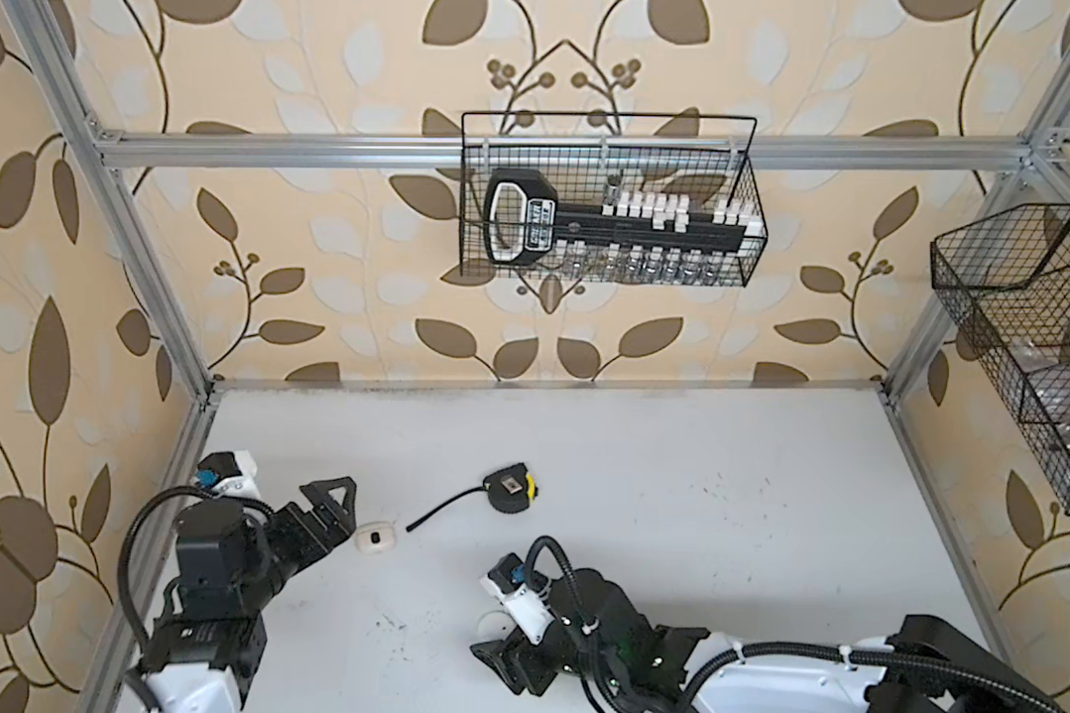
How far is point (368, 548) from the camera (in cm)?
100.9
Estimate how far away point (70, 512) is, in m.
0.92
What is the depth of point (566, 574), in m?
0.63
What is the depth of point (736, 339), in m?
1.19
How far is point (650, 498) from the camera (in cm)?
108.4
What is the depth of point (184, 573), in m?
0.59
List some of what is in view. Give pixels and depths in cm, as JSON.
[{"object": "black yellow tape measure", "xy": [511, 490], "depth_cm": 105.0}]
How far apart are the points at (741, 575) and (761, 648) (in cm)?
44.1
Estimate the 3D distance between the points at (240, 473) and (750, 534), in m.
0.70
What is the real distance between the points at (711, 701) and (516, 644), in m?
0.22
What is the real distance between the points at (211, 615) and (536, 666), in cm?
32.9
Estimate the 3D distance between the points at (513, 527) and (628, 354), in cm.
36.7
